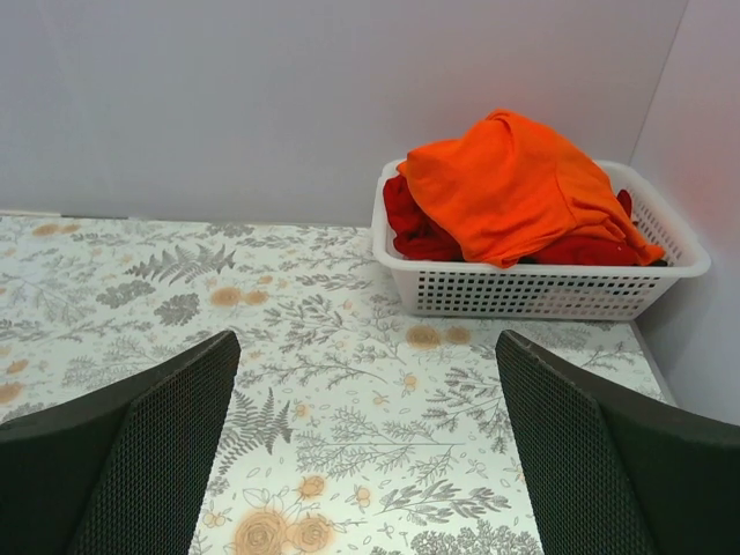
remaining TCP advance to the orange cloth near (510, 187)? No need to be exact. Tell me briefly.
Approx. 29 cm.
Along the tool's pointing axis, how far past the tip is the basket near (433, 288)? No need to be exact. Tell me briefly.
23 cm along the approach axis.
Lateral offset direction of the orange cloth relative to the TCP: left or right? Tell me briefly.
Should be right.
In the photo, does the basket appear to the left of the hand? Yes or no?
No
